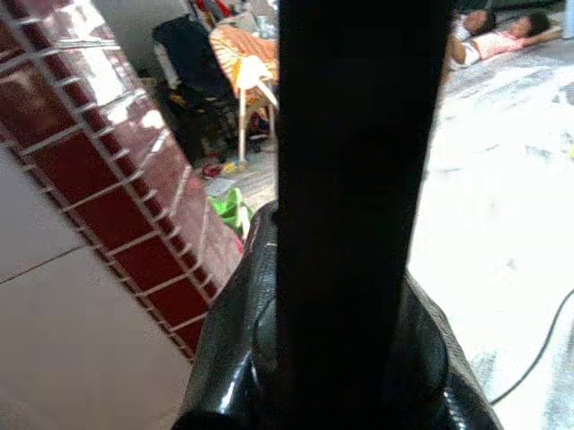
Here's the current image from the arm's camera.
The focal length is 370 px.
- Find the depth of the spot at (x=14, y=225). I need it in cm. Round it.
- 31 centimetres
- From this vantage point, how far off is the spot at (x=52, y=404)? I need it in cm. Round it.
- 41 centimetres
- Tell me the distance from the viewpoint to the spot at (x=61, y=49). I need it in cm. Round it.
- 27 centimetres
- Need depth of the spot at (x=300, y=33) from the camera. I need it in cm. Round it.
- 4 centimetres
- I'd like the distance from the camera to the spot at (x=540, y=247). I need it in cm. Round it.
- 98 centimetres
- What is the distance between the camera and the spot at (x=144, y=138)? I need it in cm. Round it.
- 36 centimetres
